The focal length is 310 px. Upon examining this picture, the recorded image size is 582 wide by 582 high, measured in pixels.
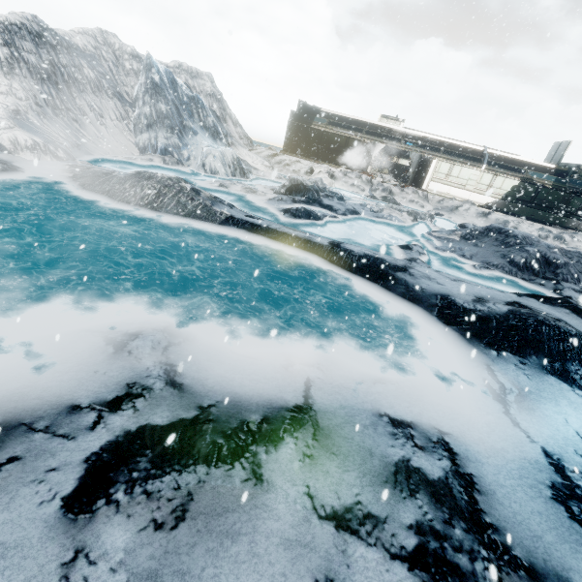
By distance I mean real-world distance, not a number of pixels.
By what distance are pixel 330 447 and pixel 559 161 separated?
3858 cm

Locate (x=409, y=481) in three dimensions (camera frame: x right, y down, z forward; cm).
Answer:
(131, 211, 337)

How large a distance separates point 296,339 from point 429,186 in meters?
27.8

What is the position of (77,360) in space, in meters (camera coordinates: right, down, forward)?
(-2.90, 0.95, 4.22)

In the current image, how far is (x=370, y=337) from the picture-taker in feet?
21.9

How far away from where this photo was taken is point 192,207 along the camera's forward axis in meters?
10.6

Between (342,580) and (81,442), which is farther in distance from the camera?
(81,442)

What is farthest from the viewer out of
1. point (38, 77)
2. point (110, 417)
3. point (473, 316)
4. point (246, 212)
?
point (38, 77)

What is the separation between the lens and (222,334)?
5540mm

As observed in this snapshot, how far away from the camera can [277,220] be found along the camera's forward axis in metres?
12.9

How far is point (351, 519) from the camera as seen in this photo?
283 cm

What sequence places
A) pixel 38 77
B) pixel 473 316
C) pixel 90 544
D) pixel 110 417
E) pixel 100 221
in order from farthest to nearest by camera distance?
pixel 38 77
pixel 100 221
pixel 473 316
pixel 110 417
pixel 90 544

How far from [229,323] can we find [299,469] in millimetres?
3301

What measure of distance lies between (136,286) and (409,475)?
594cm

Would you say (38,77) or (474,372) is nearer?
(474,372)

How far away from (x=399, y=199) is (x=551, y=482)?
23966 millimetres

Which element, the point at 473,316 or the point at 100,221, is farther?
the point at 100,221

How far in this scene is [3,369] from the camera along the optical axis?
3932mm

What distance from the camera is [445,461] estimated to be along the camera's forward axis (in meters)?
3.83

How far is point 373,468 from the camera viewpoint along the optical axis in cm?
344

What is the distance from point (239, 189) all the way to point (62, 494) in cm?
1469

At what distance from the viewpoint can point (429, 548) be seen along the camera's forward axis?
2.70 meters

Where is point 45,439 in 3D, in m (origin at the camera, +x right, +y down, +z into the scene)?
(-2.43, 1.47, 3.06)
